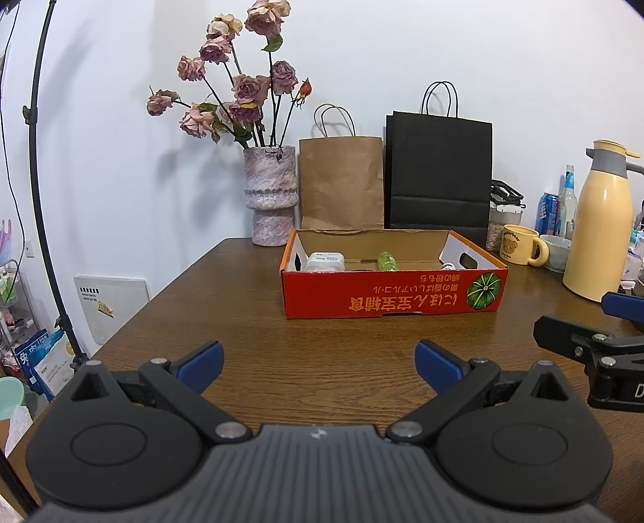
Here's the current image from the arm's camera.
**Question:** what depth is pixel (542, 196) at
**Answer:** 724 mm

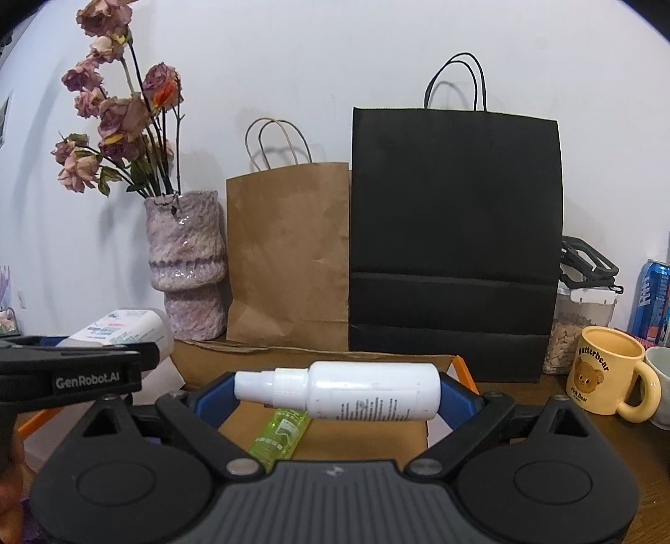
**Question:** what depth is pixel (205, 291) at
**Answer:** 470 mm

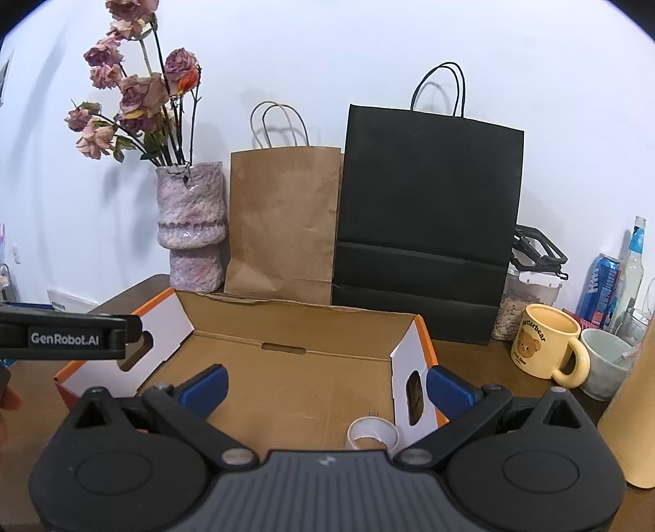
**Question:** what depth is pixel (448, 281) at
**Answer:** 414 mm

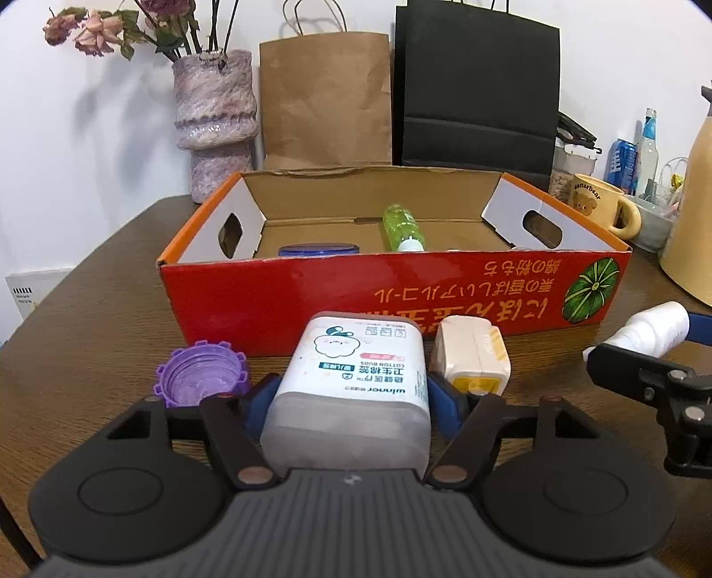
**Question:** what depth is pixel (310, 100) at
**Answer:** 443 mm

